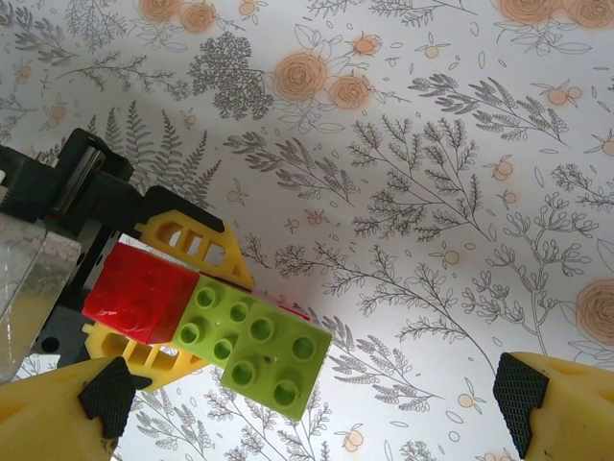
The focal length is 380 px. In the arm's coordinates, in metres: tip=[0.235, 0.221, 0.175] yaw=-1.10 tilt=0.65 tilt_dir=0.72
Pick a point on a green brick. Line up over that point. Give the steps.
Green brick: pixel (273, 365)
Spot straight below the gripper: (334, 350)
Gap right in the picture ~ -0.022 m
Gap up in the picture ~ -0.005 m
Picture right, in the arm's axes = (cos(yaw), sin(yaw)) = (cos(-1.10), sin(-1.10)) = (0.454, -0.891)
Picture up, in the arm's axes = (-sin(yaw), cos(yaw)) = (0.891, 0.454)
Move = gap right * picture right + gap up * picture up = -0.022 * (0.454, -0.891) + (-0.005) * (0.891, 0.454) = (-0.014, 0.017) m
Goal = tip + move = (0.235, 0.221) + (-0.014, 0.017) = (0.221, 0.238) m
Length of the move = sqrt((-0.014)**2 + 0.017**2) = 0.022 m
Lined up to begin with (within 0.02 m)? 0.022 >= 0.02, so no
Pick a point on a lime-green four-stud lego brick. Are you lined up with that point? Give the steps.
Lime-green four-stud lego brick: pixel (207, 331)
Spot straight below the gripper: (334, 350)
Gap right in the picture ~ -0.052 m
Gap up in the picture ~ 0.006 m
Picture right, in the arm's axes = (cos(yaw), sin(yaw)) = (cos(-1.10), sin(-1.10)) = (0.454, -0.891)
Picture up, in the arm's axes = (-sin(yaw), cos(yaw)) = (0.891, 0.454)
Move = gap right * picture right + gap up * picture up = -0.052 * (0.454, -0.891) + 0.006 * (0.891, 0.454) = (-0.018, 0.049) m
Goal = tip + move = (0.235, 0.221) + (-0.018, 0.049) = (0.217, 0.270) m
Length of the move = sqrt((-0.018)**2 + 0.049**2) = 0.052 m
Lined up (within 0.02 m)? 0.052 >= 0.02, so no
